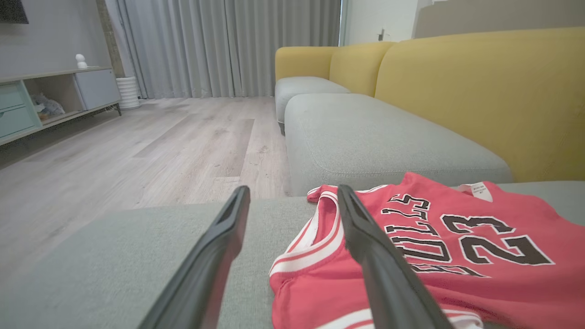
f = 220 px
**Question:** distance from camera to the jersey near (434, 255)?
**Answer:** 0.231 meters

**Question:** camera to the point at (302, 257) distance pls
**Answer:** 0.228 meters

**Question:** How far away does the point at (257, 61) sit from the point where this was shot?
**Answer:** 3.198 meters

